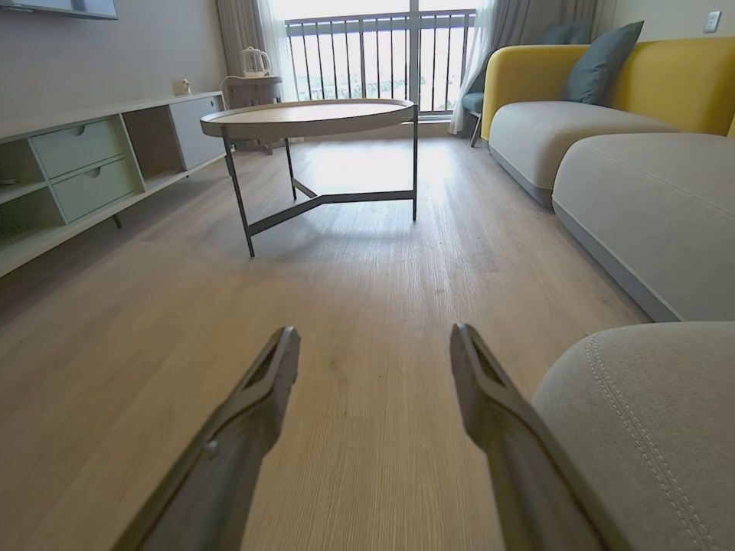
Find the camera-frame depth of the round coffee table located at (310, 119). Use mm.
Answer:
1168
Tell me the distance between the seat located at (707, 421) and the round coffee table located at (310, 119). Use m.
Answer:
1.158
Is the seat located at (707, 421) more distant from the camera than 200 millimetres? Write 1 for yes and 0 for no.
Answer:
1
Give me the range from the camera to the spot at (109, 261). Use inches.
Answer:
58.0
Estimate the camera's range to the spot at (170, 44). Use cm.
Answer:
238.0
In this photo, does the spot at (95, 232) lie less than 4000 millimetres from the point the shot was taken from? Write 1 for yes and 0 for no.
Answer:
1
